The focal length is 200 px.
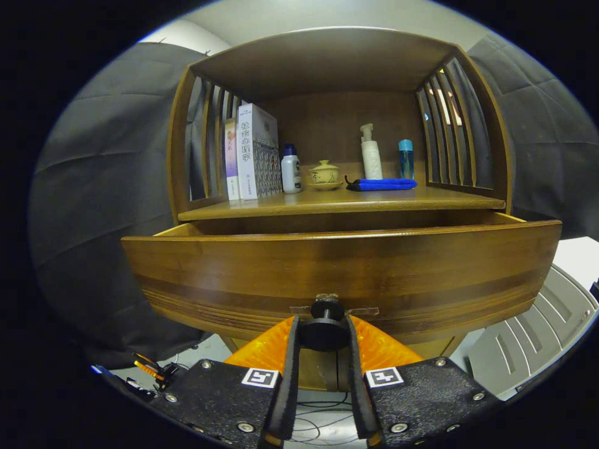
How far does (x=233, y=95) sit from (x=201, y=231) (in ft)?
1.471

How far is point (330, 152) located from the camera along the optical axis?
55.3cm

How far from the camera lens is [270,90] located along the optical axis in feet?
1.557

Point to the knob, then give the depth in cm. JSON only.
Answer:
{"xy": [324, 331], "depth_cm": 11.0}

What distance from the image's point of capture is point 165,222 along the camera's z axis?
78.0 centimetres

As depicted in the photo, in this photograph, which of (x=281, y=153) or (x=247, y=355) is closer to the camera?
(x=247, y=355)

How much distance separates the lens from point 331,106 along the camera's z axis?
0.512 m

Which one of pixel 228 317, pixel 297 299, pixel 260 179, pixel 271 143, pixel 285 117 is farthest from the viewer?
pixel 285 117

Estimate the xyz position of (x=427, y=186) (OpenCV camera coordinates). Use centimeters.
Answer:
(35.0, -12.6, 47.9)

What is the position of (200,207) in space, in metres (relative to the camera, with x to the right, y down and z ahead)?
(-0.198, -0.039, 0.373)

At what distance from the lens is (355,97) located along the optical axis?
487 mm

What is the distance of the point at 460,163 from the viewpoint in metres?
0.300

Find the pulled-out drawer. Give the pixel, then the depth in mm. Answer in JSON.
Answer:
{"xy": [342, 268], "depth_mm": 137}

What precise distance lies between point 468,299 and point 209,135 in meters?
0.540

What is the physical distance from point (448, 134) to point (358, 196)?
0.299 meters

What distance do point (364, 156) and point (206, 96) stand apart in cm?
42.9

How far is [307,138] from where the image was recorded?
556mm

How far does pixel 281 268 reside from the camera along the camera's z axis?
14.6 centimetres

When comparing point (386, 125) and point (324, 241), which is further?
point (386, 125)
